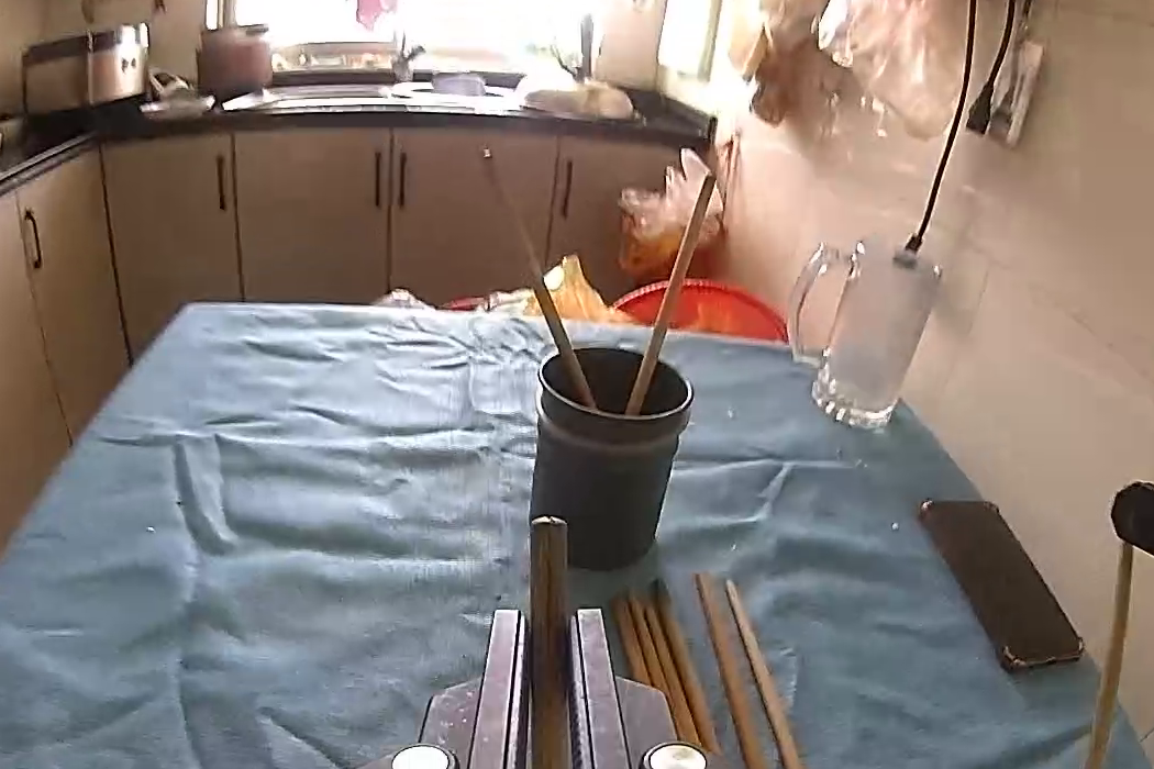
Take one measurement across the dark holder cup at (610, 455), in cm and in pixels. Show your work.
Physical size: about 13.0 cm
Opposite edges: (603, 572), (618, 346)
Size in pixels = sqrt((618 - 603)^2 + (572 - 346)^2) = 226 px
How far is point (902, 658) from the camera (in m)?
0.348
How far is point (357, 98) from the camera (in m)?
1.430
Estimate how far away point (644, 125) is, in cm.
139.9
